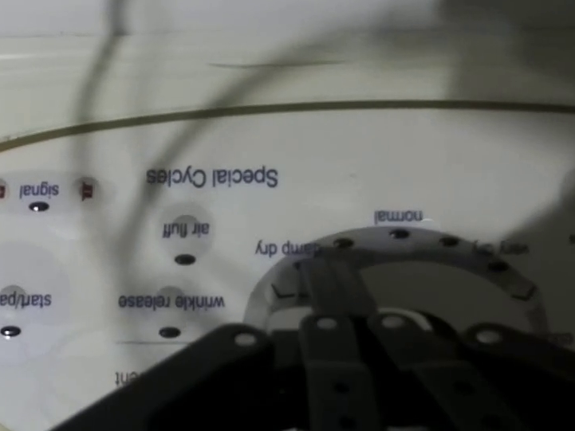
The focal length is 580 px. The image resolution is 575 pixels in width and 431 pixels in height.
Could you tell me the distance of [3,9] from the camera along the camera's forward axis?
184 mm

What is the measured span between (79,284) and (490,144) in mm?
137

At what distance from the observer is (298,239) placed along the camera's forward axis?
0.601ft

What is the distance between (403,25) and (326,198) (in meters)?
0.063

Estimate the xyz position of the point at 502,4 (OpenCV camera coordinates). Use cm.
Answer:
(6.6, -6.6, 19.2)

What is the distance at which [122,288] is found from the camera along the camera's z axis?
17.6cm

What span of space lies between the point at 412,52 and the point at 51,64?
0.121 metres

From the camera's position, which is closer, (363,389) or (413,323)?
(363,389)

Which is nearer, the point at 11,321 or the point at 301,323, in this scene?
the point at 301,323

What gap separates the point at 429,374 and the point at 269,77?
0.121m

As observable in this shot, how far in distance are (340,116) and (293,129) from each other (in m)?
0.016

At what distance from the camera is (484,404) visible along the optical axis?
0.316ft

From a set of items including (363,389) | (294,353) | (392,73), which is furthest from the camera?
(392,73)

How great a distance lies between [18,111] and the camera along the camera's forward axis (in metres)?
0.186

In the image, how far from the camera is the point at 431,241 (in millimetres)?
186

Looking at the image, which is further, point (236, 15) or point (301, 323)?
point (236, 15)

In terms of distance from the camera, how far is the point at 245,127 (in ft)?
0.625

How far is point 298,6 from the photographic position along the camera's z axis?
0.189 metres

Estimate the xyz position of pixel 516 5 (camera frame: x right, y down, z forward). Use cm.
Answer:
(7.1, -6.6, 19.3)

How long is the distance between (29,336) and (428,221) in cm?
12.8

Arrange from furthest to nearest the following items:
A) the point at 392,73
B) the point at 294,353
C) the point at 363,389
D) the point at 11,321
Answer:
the point at 392,73
the point at 11,321
the point at 294,353
the point at 363,389

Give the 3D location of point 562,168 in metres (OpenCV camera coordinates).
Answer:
(0.085, -0.015, 0.194)

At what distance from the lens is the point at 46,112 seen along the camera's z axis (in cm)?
18.7
